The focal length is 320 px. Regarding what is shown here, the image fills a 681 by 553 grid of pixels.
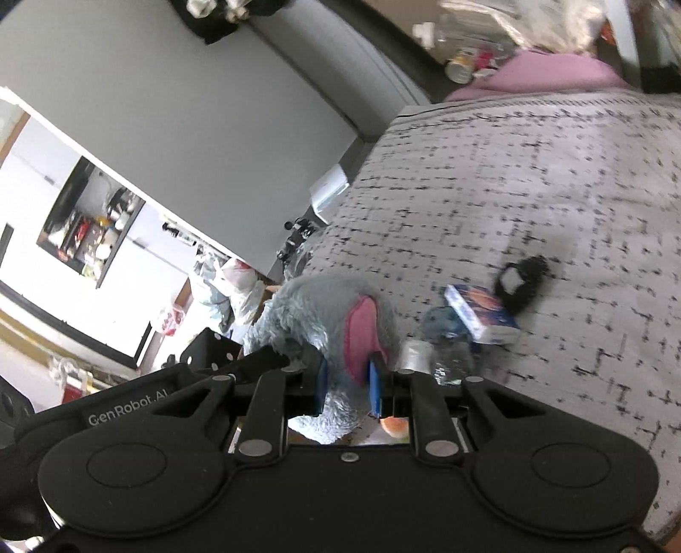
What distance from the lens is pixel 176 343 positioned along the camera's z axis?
2.086m

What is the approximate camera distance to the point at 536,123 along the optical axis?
358 mm

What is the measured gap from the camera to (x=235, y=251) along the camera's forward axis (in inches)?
54.85

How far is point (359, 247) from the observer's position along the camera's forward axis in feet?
1.651

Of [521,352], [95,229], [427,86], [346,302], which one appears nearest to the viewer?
[346,302]

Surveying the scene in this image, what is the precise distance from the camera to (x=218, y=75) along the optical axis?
110.5cm

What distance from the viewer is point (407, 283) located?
40.9 centimetres

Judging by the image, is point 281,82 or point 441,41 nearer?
point 441,41

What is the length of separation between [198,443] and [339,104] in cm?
168.7

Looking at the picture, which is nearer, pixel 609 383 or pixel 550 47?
pixel 609 383

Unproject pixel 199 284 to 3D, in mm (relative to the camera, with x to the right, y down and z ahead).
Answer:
(-796, 23, 1549)

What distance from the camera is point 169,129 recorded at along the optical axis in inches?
41.62

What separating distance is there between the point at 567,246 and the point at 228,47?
59.90 inches

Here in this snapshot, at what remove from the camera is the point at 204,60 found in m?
1.038

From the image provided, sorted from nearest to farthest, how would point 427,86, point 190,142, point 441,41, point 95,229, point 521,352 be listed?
point 521,352
point 441,41
point 427,86
point 190,142
point 95,229

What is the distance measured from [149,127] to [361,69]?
0.926 metres

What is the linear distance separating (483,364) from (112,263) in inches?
103.08

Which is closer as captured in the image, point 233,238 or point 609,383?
point 609,383

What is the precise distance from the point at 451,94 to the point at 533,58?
7.91 inches

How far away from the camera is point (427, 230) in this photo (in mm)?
427

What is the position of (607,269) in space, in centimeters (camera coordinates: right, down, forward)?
(24.4, -1.0, 22.8)

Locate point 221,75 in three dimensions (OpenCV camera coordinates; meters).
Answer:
(-0.574, -0.913, 1.114)

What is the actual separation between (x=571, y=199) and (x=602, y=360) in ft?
0.615
